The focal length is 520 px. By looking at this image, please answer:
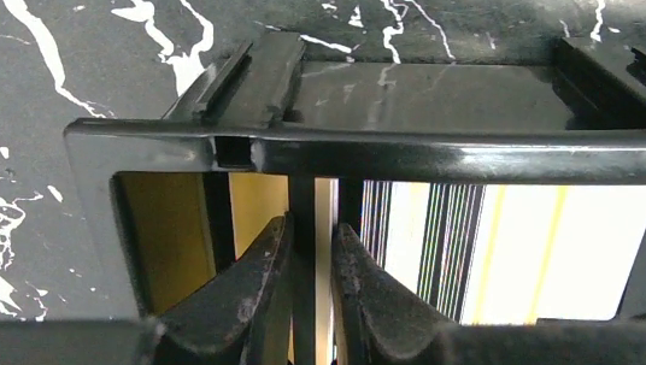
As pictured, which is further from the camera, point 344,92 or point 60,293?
point 60,293

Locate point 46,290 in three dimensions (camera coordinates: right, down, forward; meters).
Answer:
(-0.124, 0.049, 0.233)

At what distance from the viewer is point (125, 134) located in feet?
0.313

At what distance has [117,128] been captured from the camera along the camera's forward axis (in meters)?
0.096

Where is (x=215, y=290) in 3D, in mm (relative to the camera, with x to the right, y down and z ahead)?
(-19, 19, 91)

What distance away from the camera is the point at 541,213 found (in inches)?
6.14

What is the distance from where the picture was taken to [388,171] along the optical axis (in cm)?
9.4

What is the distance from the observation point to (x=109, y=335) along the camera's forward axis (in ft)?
0.110

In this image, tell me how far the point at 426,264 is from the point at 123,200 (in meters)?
0.096

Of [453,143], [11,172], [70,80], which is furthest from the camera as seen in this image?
[11,172]

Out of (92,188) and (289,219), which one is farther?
(289,219)

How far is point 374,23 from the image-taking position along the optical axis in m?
0.163

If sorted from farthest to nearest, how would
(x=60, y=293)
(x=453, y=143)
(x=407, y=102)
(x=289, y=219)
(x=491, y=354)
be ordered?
1. (x=60, y=293)
2. (x=289, y=219)
3. (x=407, y=102)
4. (x=453, y=143)
5. (x=491, y=354)

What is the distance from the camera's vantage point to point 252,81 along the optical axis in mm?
120

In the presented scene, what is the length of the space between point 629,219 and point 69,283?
0.220 meters

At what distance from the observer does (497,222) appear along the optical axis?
15.6 cm

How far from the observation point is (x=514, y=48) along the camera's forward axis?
163 millimetres

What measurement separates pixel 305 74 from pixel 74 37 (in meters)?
0.086

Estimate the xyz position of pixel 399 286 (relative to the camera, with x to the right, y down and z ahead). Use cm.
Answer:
(1.4, 1.9, 9.5)

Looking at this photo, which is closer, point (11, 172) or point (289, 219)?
point (289, 219)

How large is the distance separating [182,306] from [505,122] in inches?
2.90

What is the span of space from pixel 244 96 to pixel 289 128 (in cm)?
2.1

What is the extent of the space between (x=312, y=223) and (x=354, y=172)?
56 millimetres
